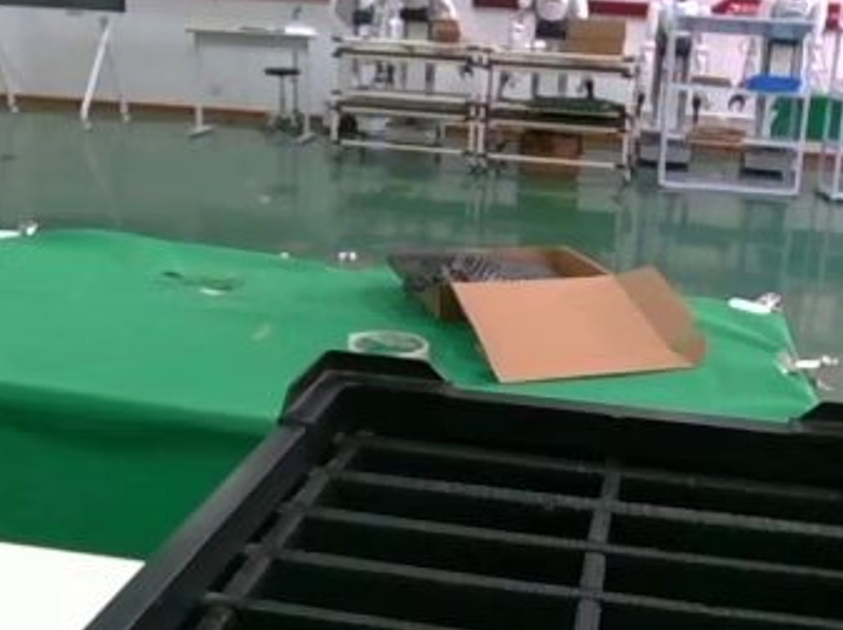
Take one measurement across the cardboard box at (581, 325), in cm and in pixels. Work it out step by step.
Real span ≈ 26.4 cm
Opposite edges: (477, 334), (692, 316)
Span in the image = √((692 − 477)² + (334 − 316)²) = 216 px
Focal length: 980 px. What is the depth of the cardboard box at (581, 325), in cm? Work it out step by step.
Depth = focal length × real span / span in the image = 980 × 26.4 / 216 = 119.8 cm
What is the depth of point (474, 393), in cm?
54.3
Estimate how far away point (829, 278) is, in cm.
469.6
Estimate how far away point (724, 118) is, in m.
6.384
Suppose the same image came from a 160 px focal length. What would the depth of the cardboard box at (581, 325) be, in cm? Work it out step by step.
Depth = focal length × real span / span in the image = 160 × 26.4 / 216 = 19.6 cm
